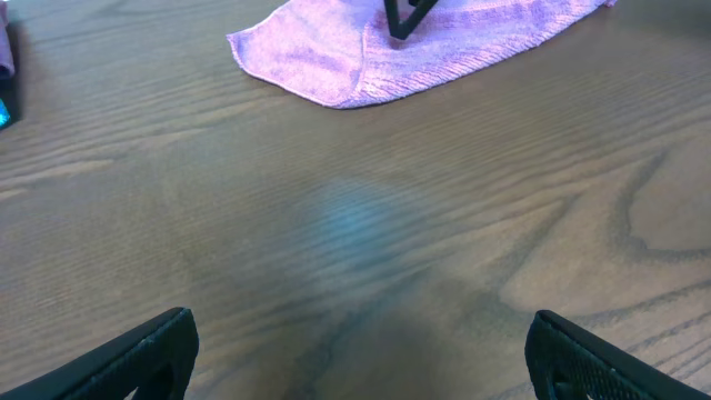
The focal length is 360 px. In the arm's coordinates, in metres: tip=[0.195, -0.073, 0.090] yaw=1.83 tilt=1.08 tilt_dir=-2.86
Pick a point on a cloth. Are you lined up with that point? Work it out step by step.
Cloth: at (322, 50)
Spot straight below the gripper: (365, 388)
Offset right in the picture ≈ -0.037 m
Offset up in the picture ≈ 0.276 m
Picture right, in the arm's axes = (cos(yaw), sin(yaw)) = (cos(1.83), sin(1.83)) = (-0.256, 0.967)
Picture up, in the arm's axes = (-sin(yaw), cos(yaw)) = (-0.967, -0.256)
Move = offset right × picture right + offset up × picture up = -0.037 × (-0.256, 0.967) + 0.276 × (-0.967, -0.256) = (-0.257, -0.106) m
New position = tip + move = (0.195, -0.073) + (-0.257, -0.106) = (-0.062, -0.179) m
Length of the move = √((-0.257)² + (-0.106)²) = 0.278 m
Lined up (within 0.02 m)? 0.278 ≥ 0.02, so no
